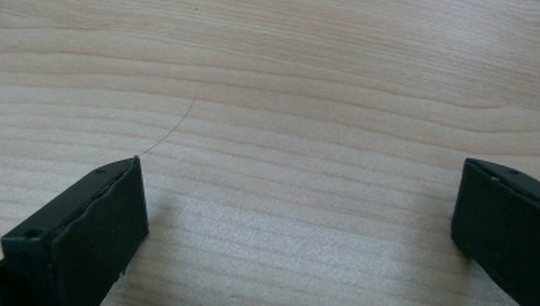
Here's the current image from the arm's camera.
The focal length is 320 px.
What's the depth of point (345, 191) in this frame?
Answer: 10.0 cm
Camera distance of point (450, 58)?
Answer: 12.4 cm
Measure point (527, 117) to point (450, 58), straight line.
Answer: 3.4 cm
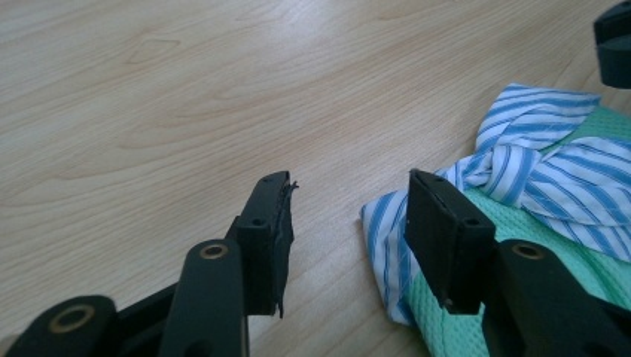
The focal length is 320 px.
What's the depth of point (615, 264) in this frame?
Answer: 13.3 cm
Camera distance of point (161, 267)?
Answer: 13.3 cm
Measure point (70, 145) to point (615, 264), straight line.
Answer: 25.0 cm
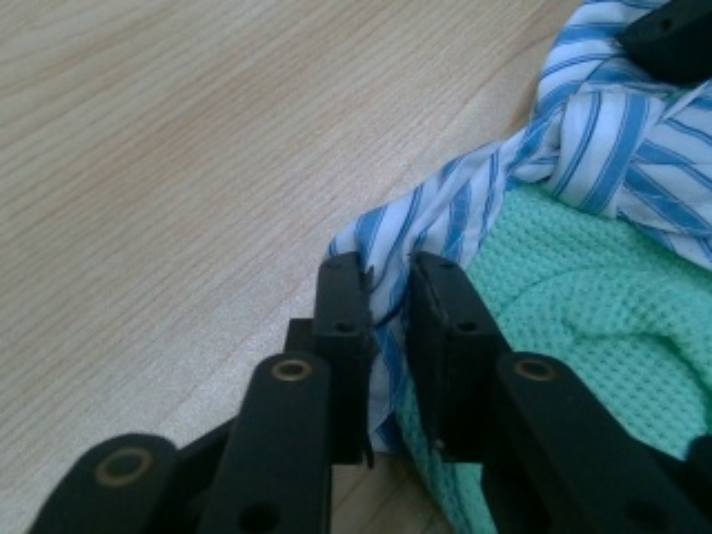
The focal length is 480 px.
What's the depth of point (310, 167) in this frame?
Answer: 11.9 cm
Camera distance of point (277, 323)?
Answer: 10.9 cm
Measure point (277, 323) to point (310, 167), straight line.
Answer: 3.9 cm
